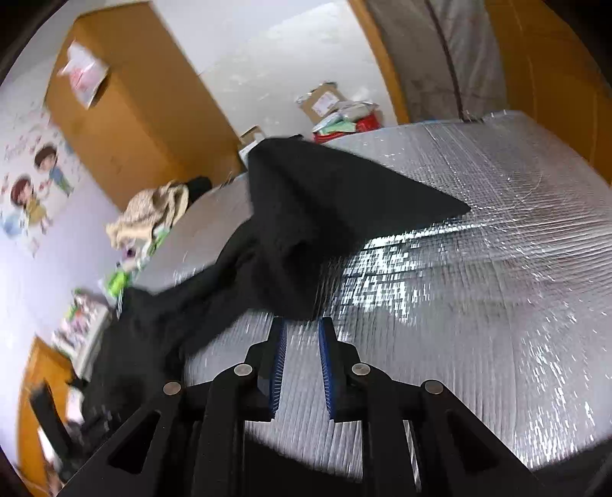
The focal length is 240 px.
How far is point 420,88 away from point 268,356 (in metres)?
1.600

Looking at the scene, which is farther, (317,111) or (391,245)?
(317,111)

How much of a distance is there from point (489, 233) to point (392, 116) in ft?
3.870

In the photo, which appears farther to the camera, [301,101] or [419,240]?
[301,101]

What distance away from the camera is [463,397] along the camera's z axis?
0.095m

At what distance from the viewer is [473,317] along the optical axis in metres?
0.122

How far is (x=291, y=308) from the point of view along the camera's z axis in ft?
0.599

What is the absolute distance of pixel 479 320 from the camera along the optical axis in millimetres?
118

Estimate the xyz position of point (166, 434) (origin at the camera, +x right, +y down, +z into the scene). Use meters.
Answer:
(-0.037, 0.046, 0.043)

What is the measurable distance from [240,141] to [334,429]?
1565mm

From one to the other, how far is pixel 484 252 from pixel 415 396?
0.140m

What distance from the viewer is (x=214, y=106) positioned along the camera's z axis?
3.723ft

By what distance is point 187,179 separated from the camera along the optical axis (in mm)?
1002

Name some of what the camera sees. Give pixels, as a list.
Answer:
- bunched sleeve [325, 214]

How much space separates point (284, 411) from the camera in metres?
0.136

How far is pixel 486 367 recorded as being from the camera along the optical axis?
0.323ft

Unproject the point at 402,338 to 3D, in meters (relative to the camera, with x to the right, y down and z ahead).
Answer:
(0.062, 0.048, 0.137)

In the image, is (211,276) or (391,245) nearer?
(391,245)
